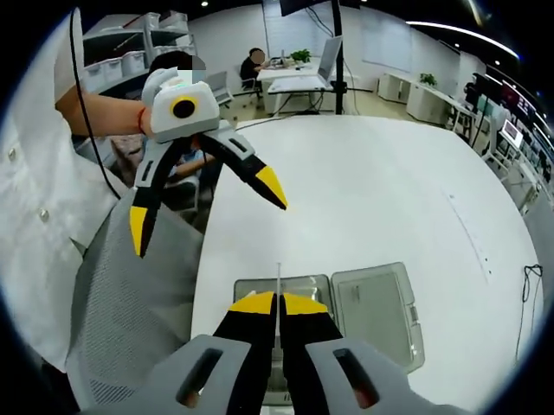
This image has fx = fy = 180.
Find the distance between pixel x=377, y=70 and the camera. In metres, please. 3.09 m, roughly.
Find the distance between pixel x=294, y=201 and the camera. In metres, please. 0.35 m, roughly.
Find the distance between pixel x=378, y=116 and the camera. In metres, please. 2.51 m, roughly.
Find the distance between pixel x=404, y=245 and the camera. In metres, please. 0.26 m, roughly.
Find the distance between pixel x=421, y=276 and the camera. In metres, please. 0.22 m, roughly.
